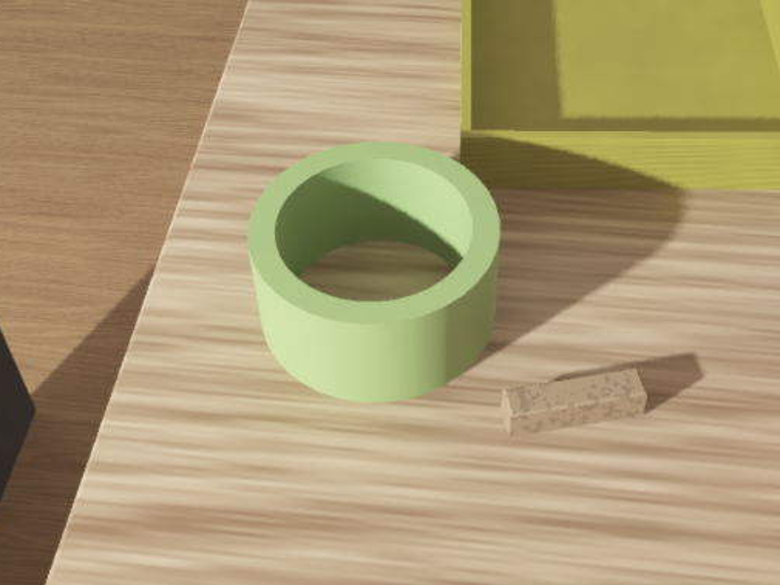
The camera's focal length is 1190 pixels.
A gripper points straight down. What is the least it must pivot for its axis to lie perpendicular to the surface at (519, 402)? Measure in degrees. 0 deg
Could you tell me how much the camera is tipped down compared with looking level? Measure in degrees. 49 deg
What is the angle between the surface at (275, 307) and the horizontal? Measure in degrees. 90 deg
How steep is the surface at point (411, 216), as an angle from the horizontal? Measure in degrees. 90 deg
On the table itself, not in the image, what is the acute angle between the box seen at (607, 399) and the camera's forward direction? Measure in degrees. 82 deg
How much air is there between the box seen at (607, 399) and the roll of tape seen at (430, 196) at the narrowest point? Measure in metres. 0.023 m
